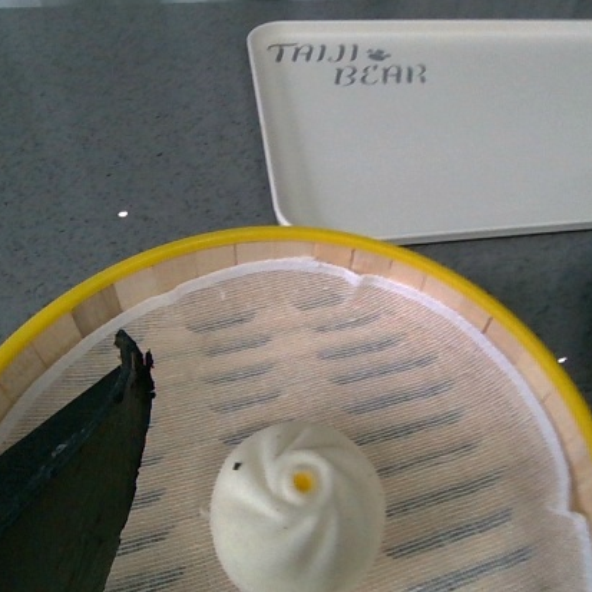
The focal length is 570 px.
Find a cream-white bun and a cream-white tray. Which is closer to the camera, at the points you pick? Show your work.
Cream-white bun: pixel (297, 508), depth ≈ 16.8 cm
Cream-white tray: pixel (412, 131), depth ≈ 42.1 cm
Depths: 16.8 < 42.1
Closer to the camera: cream-white bun
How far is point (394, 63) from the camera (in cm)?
49.1
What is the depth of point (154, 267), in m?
0.23
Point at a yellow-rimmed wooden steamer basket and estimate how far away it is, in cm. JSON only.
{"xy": [268, 327], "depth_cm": 24.7}
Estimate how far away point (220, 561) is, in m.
0.17
